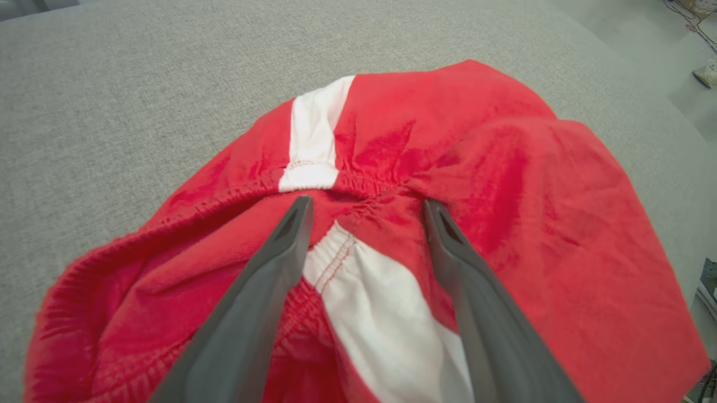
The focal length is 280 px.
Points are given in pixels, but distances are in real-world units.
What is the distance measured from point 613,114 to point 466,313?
1.016 feet

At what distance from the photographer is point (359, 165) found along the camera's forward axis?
0.410ft

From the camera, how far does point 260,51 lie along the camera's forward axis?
0.609 feet

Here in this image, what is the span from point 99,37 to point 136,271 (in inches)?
6.77

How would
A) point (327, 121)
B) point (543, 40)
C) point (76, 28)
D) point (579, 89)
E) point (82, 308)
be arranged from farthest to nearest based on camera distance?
point (543, 40) → point (579, 89) → point (76, 28) → point (327, 121) → point (82, 308)

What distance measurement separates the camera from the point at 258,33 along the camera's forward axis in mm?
196

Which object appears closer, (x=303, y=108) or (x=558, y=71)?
(x=303, y=108)

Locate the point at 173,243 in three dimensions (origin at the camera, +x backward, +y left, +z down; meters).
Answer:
(-0.103, 0.071, 0.020)

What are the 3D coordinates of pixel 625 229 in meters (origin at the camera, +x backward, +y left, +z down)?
(-0.122, -0.126, 0.018)

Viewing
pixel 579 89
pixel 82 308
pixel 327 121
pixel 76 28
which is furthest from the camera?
pixel 579 89

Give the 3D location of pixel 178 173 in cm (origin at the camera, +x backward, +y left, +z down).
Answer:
(-13.1, 8.7, -0.9)

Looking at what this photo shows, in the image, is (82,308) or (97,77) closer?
(82,308)

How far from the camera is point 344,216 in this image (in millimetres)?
103

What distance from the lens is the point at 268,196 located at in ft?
0.364

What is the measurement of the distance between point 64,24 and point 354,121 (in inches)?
8.58

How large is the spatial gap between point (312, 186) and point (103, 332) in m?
0.088

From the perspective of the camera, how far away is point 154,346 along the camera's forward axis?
3.36 inches

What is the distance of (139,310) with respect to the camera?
9.0 cm

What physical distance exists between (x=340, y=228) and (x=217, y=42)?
6.63 inches

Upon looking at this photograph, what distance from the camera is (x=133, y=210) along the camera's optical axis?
118 millimetres

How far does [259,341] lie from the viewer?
0.063 m

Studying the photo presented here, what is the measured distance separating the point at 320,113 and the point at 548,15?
381 mm

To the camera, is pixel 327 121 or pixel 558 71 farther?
pixel 558 71
